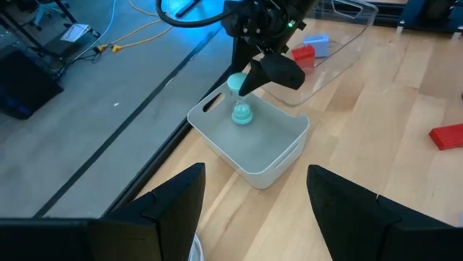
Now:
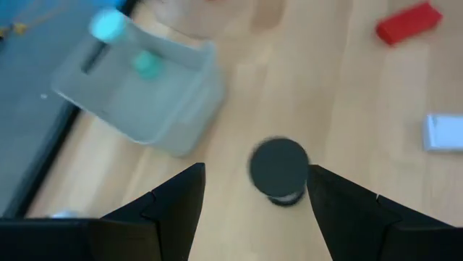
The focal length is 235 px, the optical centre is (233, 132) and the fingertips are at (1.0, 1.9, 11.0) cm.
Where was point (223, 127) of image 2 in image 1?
[296, 175]
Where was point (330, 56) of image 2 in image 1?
[388, 145]
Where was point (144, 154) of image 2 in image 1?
[231, 179]
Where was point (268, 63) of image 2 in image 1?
[338, 137]
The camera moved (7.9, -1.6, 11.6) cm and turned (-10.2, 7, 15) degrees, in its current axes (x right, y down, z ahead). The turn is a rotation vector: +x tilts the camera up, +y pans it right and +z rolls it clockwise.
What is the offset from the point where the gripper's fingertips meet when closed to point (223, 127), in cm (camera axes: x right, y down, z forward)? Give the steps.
Match in image 1: (296, 175)
Lens distortion: small
Corrected for the turn = (296, 175) rotated by (10.2, -7, -15) degrees = (269, 119)
Shift in x = 269 - 223 = 46 px
Pixels from centre = 269 - 233 = 36 px
Depth = (focal length × move right - pixels from centre × move ahead) / shift = (235 × 7.9 - 36 × 11.6) / 46 = (1856.5 - 417.6) / 46 = 1438.9 / 46 = 31.3 cm
Right of the camera = (x - centre x) × depth / focal length = (223 - 233) × 31.3 / 235 = -1.3 cm
Down from the camera = (y - centre y) × depth / focal length = (127 - 132) × 31.3 / 235 = -0.7 cm
Offset = (right, down, depth) - fingertips = (-1.3, -0.7, 31.3) - (1.0, 1.9, 11.0) = (-2.3, -2.6, 20.3) cm
Between the fingers? no
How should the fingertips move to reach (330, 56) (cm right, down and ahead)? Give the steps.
Match in image 1: (388, 145)
Lens distortion: small, but the point shifts too little to triangulate reliably
Depth by eye ≈ 31.0 cm
Right of the camera = (x - centre x) × depth / focal length = (330 - 233) × 31.0 / 235 = 12.8 cm
Down from the camera = (y - centre y) × depth / focal length = (56 - 132) × 31.0 / 235 = -10.0 cm
Offset = (right, down, depth) - fingertips = (12.8, -10.0, 31.0) - (1.0, 1.9, 11.0) = (11.8, -11.9, 20.0) cm
Between the fingers? no
